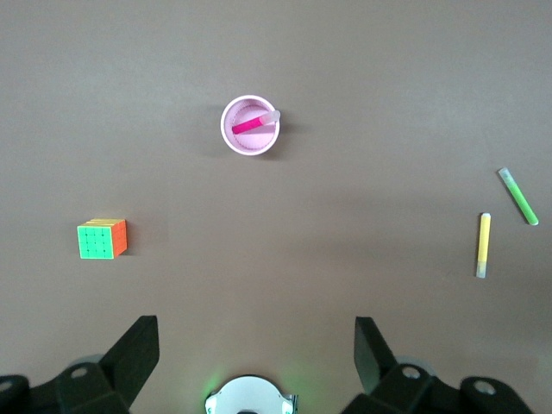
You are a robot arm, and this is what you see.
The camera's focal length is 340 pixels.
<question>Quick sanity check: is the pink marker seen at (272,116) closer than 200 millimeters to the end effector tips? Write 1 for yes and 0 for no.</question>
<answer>0</answer>
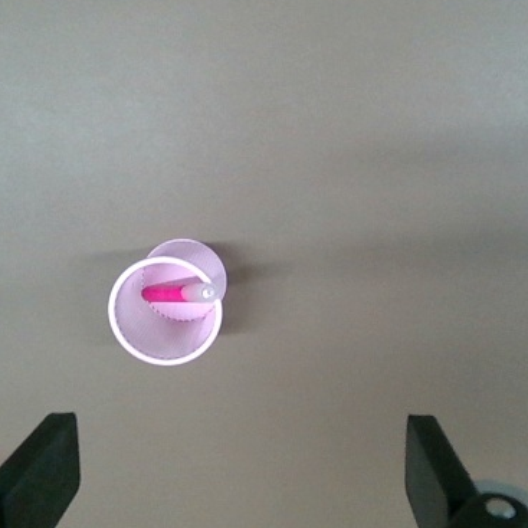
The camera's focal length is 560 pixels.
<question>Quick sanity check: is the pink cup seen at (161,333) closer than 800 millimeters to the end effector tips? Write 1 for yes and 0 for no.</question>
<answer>1</answer>
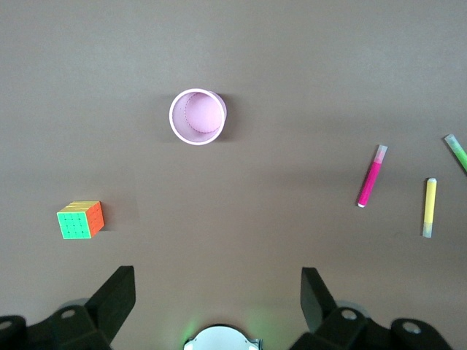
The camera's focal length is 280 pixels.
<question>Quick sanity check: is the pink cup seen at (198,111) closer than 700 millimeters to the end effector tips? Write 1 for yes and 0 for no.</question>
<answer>1</answer>
